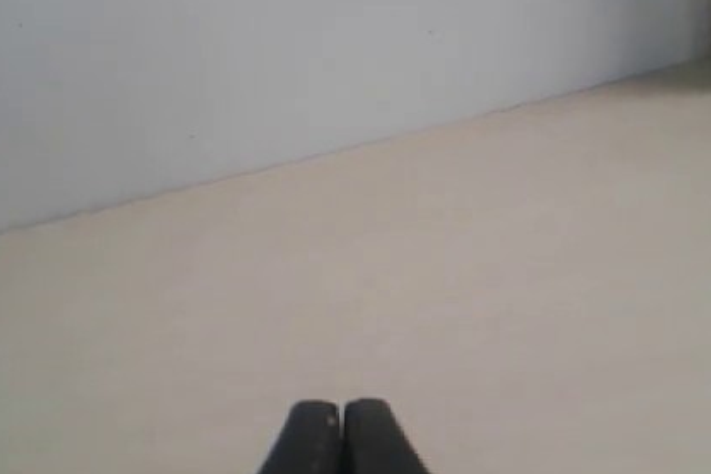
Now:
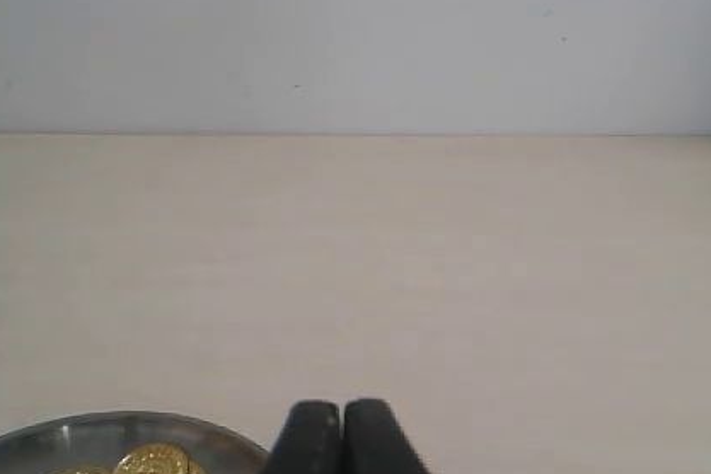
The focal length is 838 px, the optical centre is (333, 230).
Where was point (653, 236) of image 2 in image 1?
[557, 195]
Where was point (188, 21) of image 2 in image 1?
[66, 98]
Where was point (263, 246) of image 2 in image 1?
[188, 299]
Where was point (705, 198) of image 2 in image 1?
[598, 148]
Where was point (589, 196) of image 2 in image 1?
[491, 173]
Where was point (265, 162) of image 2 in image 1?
[177, 216]
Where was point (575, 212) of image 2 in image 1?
[480, 191]
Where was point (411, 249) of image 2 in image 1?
[332, 266]
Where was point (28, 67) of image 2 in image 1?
out of view
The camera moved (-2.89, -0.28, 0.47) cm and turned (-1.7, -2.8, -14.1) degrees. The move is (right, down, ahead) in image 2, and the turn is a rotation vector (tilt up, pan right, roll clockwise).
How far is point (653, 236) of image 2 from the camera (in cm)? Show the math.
Match in image 1: (557, 195)
Lens distortion: small
Without the rotation = (557, 195) rotated by (1.7, 2.8, 14.1) degrees = (606, 231)
Parallax in x = 606 - 653 = -47 px
Pixels from centre = 606 - 333 = 273 px
Depth = (focal length * move right - pixels from centre * move ahead) / parallax = (838 * (-2.89) - 273 * 0.47) / (-47) = (-2421.82 - 128.31) / (-47) = -2550.13 / (-47) = 54.3 cm
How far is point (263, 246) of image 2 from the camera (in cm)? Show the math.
Match in image 1: (188, 299)
Lens distortion: small
Without the rotation = (188, 299) rotated by (1.7, 2.8, 14.1) degrees = (220, 242)
Parallax in x = 220 - 263 = -43 px
Pixels from centre = 220 - 333 = -113 px
Depth = (focal length * move right - pixels from centre * move ahead) / parallax = (838 * (-2.89) - (-113) * 0.47) / (-43) = (-2421.82 - (-53.11)) / (-43) = -2368.71 / (-43) = 55.1 cm
